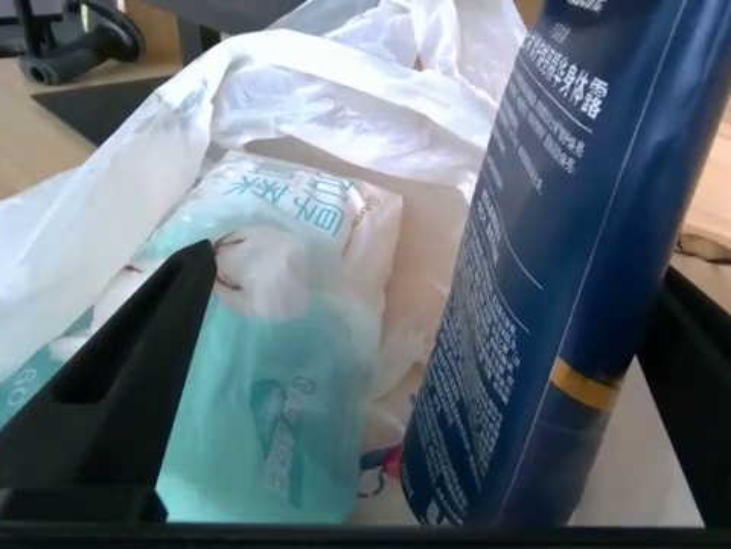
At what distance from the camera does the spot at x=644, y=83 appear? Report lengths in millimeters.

The depth is 66 mm.

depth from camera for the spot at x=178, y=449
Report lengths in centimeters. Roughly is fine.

12 cm, roughly.

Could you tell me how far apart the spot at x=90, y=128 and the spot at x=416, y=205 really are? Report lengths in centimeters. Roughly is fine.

Best guess: 33 cm.

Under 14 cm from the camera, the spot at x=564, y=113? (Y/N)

Y

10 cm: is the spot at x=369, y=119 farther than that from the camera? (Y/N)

Y

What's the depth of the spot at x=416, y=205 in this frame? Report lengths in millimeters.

Its depth is about 268 mm.

